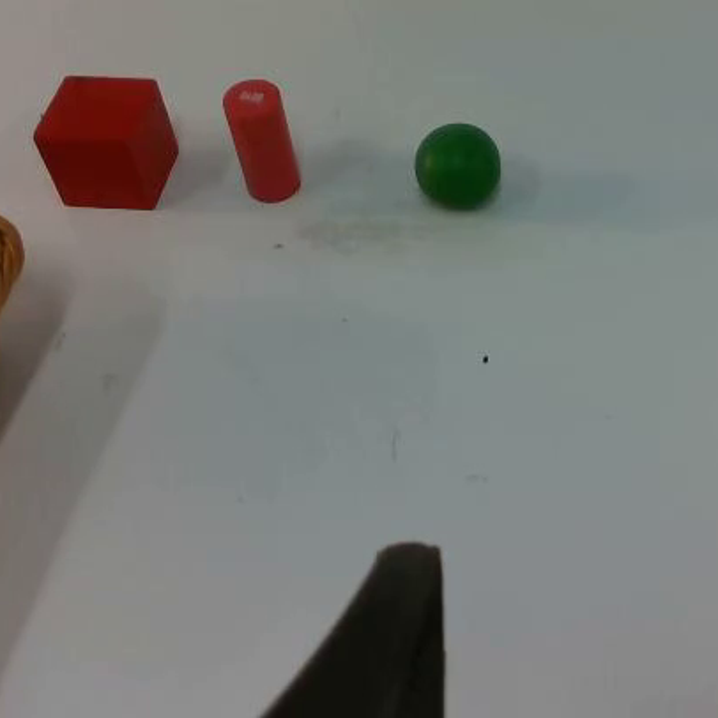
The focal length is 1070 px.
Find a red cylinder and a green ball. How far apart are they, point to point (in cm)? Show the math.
Red cylinder: pixel (252, 103), depth ≈ 53.3 cm
Green ball: pixel (457, 160), depth ≈ 54.0 cm
Offset across the image ≈ 10.4 cm
Depth offset = 54.0 - 53.3 = 0.7 cm
Total distance = √(offset across the image² + depth offset²) = √(10.4² + 0.7²) = 10.4 cm
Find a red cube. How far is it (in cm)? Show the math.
Pixel: (103, 135)
Edges: (34, 140), (175, 145)
Span in pixels = √((175 - 34)² + (145 - 140)²) = 141 px
Physical span ≈ 7.3 cm
Depth = focal length · physical span / span in pixels = 1070 · 7.3 / 141 = 55.4 cm
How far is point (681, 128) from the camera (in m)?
0.601
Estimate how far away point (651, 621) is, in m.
0.413
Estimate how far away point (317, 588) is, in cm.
42.9
